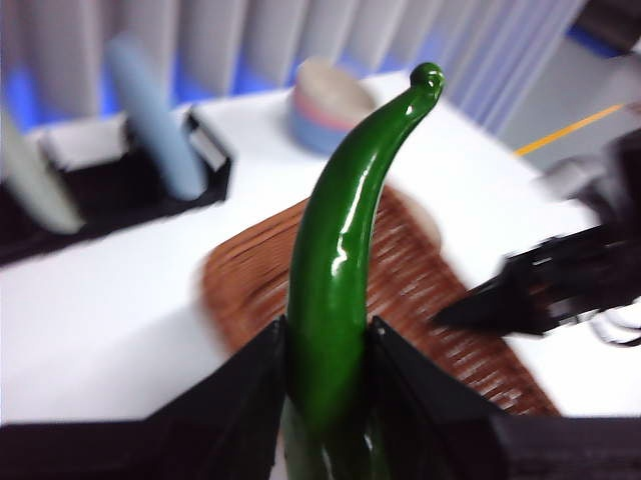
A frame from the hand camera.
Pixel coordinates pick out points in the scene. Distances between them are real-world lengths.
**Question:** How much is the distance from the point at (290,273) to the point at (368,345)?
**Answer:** Approx. 2.8 cm.

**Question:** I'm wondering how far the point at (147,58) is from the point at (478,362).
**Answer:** Approx. 64.5 cm.

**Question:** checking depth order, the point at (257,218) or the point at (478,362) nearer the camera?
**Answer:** The point at (478,362).

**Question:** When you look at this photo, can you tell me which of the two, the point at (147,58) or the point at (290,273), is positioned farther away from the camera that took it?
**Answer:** The point at (147,58).

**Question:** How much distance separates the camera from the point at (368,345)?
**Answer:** Approx. 11.8 cm.

